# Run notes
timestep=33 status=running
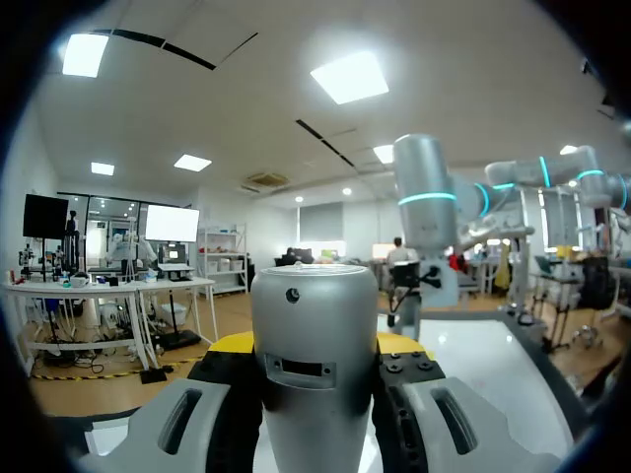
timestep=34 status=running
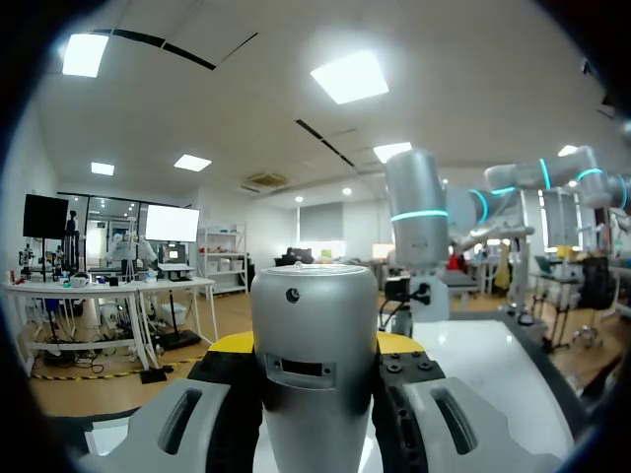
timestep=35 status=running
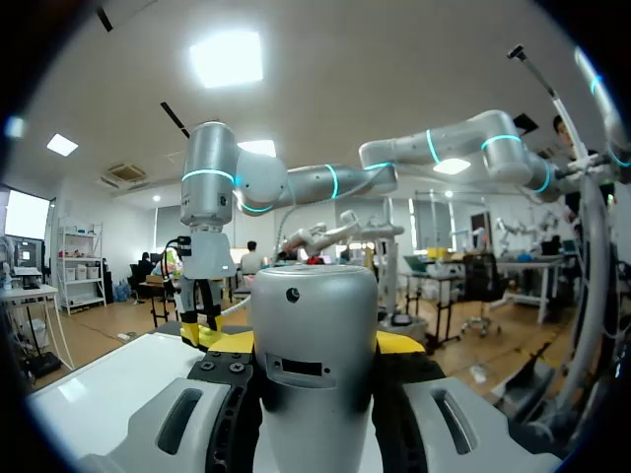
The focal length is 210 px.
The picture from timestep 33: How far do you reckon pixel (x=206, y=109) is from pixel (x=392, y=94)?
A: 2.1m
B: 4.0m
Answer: A
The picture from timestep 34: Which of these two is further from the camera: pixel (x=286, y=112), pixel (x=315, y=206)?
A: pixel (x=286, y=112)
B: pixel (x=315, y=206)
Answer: B
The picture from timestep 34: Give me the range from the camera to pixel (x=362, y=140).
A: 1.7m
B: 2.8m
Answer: B
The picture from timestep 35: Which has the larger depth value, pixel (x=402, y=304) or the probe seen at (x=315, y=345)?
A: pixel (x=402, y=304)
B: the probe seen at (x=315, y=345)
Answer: A
